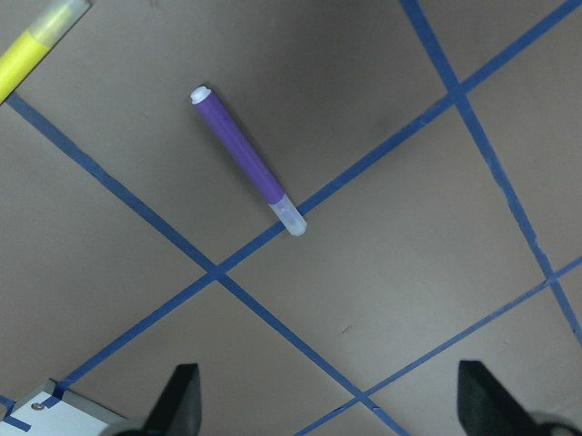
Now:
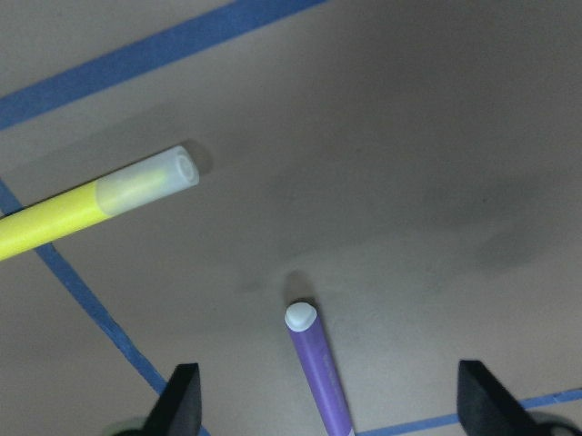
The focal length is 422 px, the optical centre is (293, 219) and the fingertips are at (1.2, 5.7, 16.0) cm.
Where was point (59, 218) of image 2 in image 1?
[14, 57]
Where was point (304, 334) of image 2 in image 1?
[203, 103]
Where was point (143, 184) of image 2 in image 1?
[55, 16]
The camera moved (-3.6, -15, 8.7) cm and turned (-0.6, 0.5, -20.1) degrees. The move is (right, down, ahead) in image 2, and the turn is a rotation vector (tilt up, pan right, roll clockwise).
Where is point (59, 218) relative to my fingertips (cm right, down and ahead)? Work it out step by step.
Match in image 1: (14, 57)
Lens distortion: small
With the camera's turn undone = (14, 57) rotated by (0.6, -0.5, 20.1) degrees = (82, -37)
Shift in y = -37 - 218 = -255 px
Pixels from centre = -37 - 219 = -256 px
Depth = (focal length × move down - pixels from centre × move ahead) / shift = (422 × (-15) - (-256) × 8.7) / (-255) = (-6330 - (-2227.2)) / (-255) = -4102.8 / (-255) = 16.1 cm
Right of the camera = (x - centre x) × depth / focal length = (59 - 293) × 16.1 / 422 = -8.9 cm
Down from the camera = (y - centre y) × depth / focal length = (218 - 219) × 16.1 / 422 = 0.0 cm
Offset = (right, down, depth) - fingertips = (-8.9, 0.0, 16.1) - (1.2, 5.7, 16.0) = (-10.1, -5.7, 0.1) cm
Would the fingertips close on that exact spot? no
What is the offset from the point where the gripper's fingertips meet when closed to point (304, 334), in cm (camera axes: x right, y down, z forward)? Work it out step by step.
Match in image 1: (203, 103)
Lens distortion: small
With the camera's turn undone = (203, 103) rotated by (0.6, -0.5, 20.1) degrees = (245, 73)
Shift in y = 73 - 334 = -261 px
Pixels from centre = 73 - 219 = -146 px
Depth = (focal length × move down - pixels from centre × move ahead) / shift = (422 × (-15) - (-146) × 8.7) / (-261) = (-6330 - (-1270.2)) / (-261) = -5059.8 / (-261) = 19.4 cm
Right of the camera = (x - centre x) × depth / focal length = (304 - 293) × 19.4 / 422 = 0.5 cm
Down from the camera = (y - centre y) × depth / focal length = (334 - 219) × 19.4 / 422 = 5.3 cm
Offset = (right, down, depth) - fingertips = (0.5, 5.3, 19.4) - (1.2, 5.7, 16.0) = (-0.7, -0.4, 3.4) cm
Would the fingertips close on that exact spot? no
